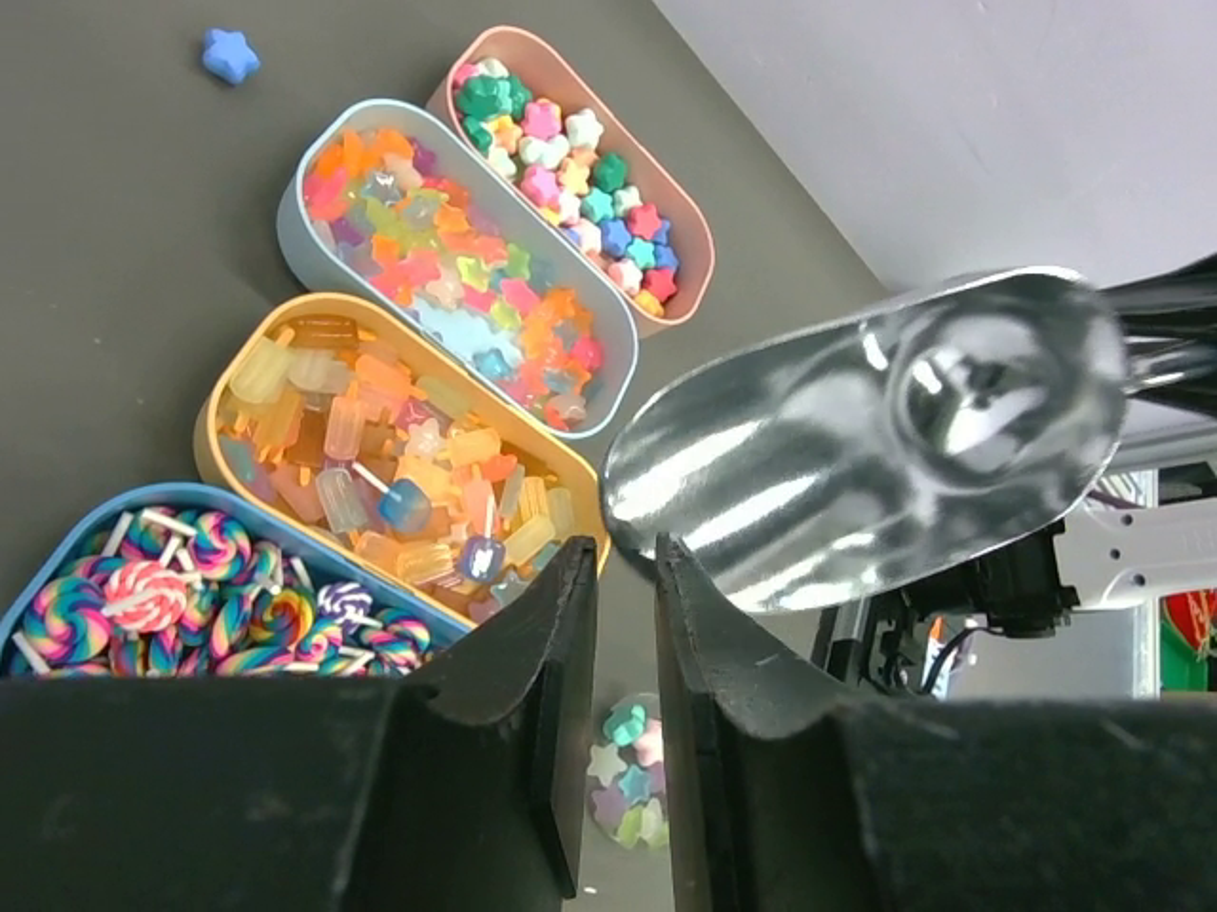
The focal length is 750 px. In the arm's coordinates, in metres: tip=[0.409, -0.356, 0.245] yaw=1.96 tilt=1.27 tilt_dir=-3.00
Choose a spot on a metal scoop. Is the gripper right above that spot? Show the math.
Metal scoop: at (843, 460)
Going straight down, the gripper lands at: (331, 624)
Offset right in the image ≈ 0.043 m
Offset up in the image ≈ 0.021 m
Image right, in the arm's axes = (cos(yaw), sin(yaw)) = (cos(1.96), sin(1.96)) = (-0.379, 0.925)
Image up, in the arm's axes = (-sin(yaw), cos(yaw)) = (-0.925, -0.379)
Move = offset right × image right + offset up × image up = 0.043 × (-0.379, 0.925) + 0.021 × (-0.925, -0.379) = (-0.036, 0.032) m
Target = tip + move = (0.409, -0.356) + (-0.036, 0.032) = (0.373, -0.324) m
Distance to move = √((-0.036)² + 0.032²) = 0.048 m
Lined up (within 0.02 m)? 0.048 ≥ 0.02, so no
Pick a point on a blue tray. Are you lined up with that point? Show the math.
Blue tray: at (187, 494)
Going straight down, the gripper lands at: (331, 624)
Offset right in the image ≈ -0.061 m
Offset up in the image ≈ 0.042 m
Image right, in the arm's axes = (cos(yaw), sin(yaw)) = (cos(1.96), sin(1.96)) = (-0.379, 0.925)
Image up, in the arm's axes = (-sin(yaw), cos(yaw)) = (-0.925, -0.379)
Move = offset right × image right + offset up × image up = -0.061 × (-0.379, 0.925) + 0.042 × (-0.925, -0.379) = (-0.016, -0.072) m
Target = tip + move = (0.409, -0.356) + (-0.016, -0.072) = (0.393, -0.428) m
Distance to move = √((-0.016)² + (-0.072)²) = 0.074 m
Lined up (within 0.02 m)? 0.074 ≥ 0.02, so no
